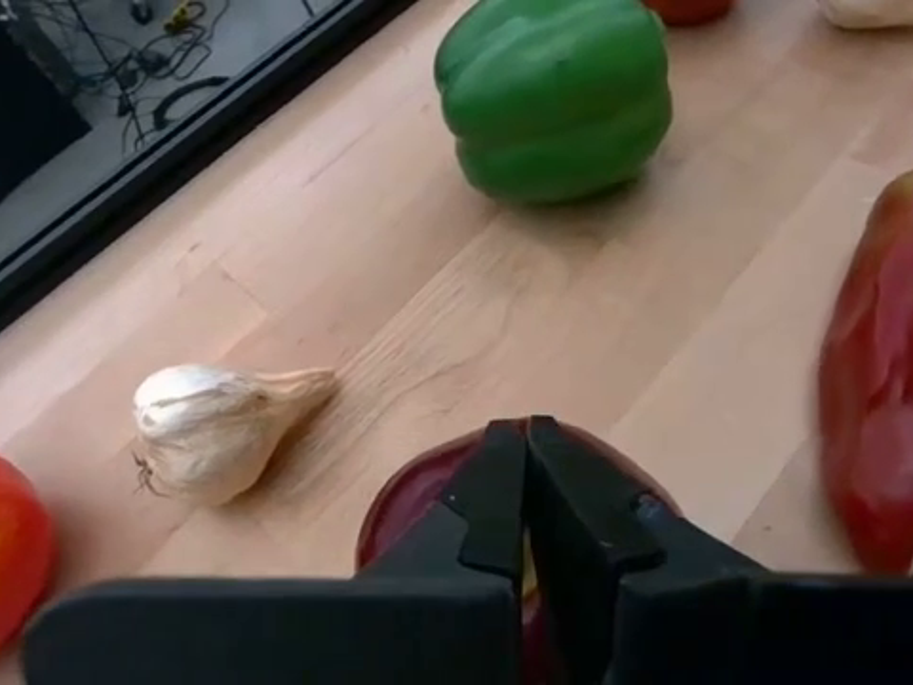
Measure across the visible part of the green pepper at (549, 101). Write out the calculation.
Real span ≈ 8.1 cm
Edges: (442, 101), (670, 101)
Span in the image = 670 − 442 = 228 px
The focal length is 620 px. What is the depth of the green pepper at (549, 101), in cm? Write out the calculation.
Depth = focal length × real span ÷ span in the image = 620 × 8.1 ÷ 228 = 22.0 cm
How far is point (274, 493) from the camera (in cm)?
21.5
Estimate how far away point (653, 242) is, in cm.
23.4
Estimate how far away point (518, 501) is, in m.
0.075
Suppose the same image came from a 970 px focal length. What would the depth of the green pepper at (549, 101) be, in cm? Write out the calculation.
Depth = focal length × real span ÷ span in the image = 970 × 8.1 ÷ 228 = 34.5 cm
